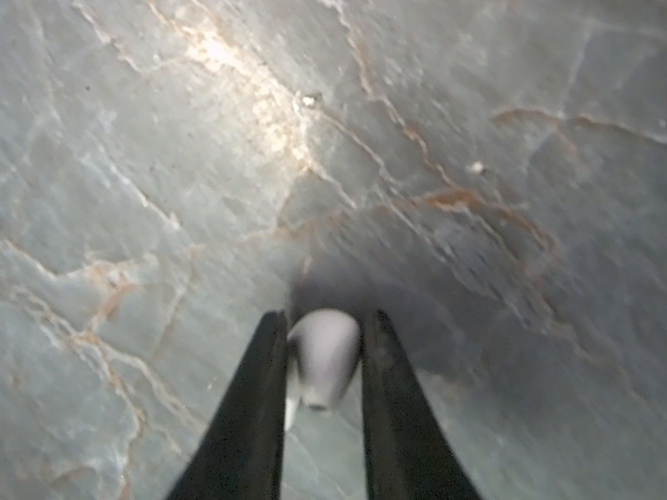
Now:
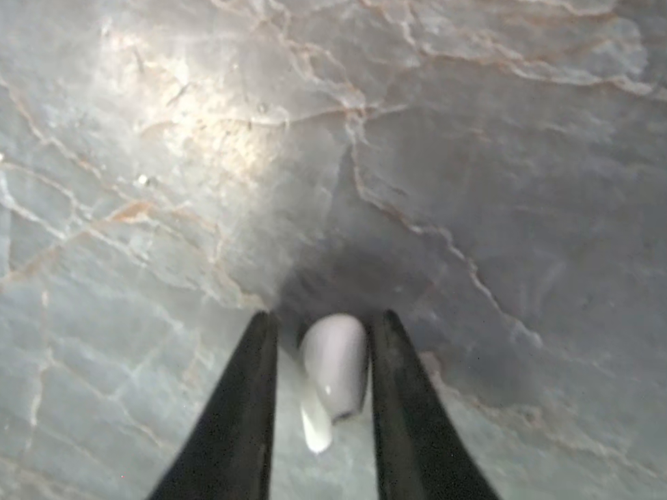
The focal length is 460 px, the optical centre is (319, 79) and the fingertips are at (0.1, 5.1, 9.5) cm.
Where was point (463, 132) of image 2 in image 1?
out of view
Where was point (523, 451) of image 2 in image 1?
out of view
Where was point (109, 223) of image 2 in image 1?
[417, 204]
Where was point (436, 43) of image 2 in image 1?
out of view
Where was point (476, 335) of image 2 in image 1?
out of view
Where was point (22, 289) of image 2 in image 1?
[283, 249]
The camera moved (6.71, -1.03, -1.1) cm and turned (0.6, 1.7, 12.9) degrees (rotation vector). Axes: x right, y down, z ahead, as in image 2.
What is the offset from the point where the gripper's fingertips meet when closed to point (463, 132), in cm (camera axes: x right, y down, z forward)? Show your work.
In image 1: out of view, so can't triangulate
Depth by eye ≈ 8.5 cm
Right of the camera = (x - centre x) * depth / focal length = (463 - 319) * 8.5 / 460 = 2.7 cm
Down from the camera = (y - centre y) * depth / focal length = (132 - 79) * 8.5 / 460 = 1.0 cm
Offset = (right, down, depth) - fingertips = (2.7, 1.0, 8.5) - (0.1, 5.1, 9.5) = (2.6, -4.1, -1.0) cm
Between the fingers? no
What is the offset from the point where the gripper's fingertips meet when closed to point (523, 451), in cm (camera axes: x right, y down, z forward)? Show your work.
In image 1: out of view, so can't triangulate
Depth by eye ≈ 9.7 cm
Right of the camera ≈ 4.3 cm
Down from the camera ≈ 7.4 cm
Offset = (right, down, depth) - fingertips = (4.3, 7.4, 9.7) - (0.1, 5.1, 9.5) = (4.2, 2.3, 0.2) cm
Between the fingers? no
